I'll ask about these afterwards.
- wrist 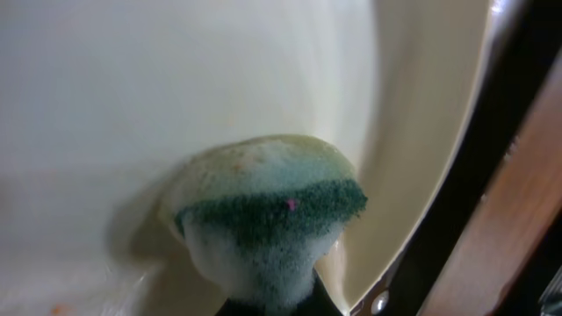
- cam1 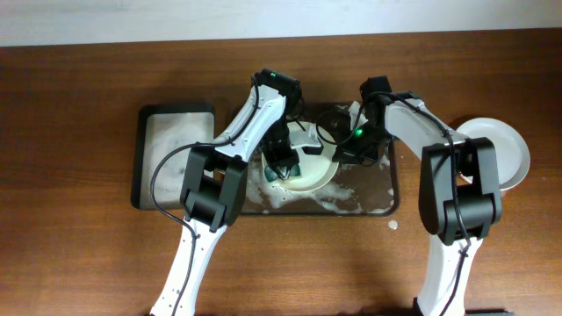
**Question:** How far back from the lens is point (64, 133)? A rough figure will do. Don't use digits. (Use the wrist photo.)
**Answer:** Six centimetres.

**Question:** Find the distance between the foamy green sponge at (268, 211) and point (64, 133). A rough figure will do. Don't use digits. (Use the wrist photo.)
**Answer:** Five centimetres.

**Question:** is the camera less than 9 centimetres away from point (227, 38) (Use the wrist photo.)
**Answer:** Yes.

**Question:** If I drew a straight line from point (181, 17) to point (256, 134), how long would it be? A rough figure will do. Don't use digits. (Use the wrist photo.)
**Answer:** Three centimetres.

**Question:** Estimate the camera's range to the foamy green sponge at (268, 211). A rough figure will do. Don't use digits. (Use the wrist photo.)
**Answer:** Seven centimetres.

